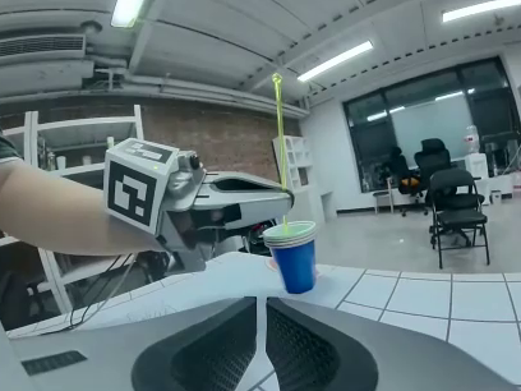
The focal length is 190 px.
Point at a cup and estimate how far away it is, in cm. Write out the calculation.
Position in the image: (290, 244)
Edge pixels: (273, 257), (314, 257)
Span in the image = 314 - 273 = 41 px
Physical span ≈ 5.3 cm
Distance = focal length * physical span / span in the image = 190 * 5.3 / 41 = 24.6 cm
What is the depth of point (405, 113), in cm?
325.1
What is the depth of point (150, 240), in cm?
21.1
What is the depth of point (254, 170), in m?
3.466
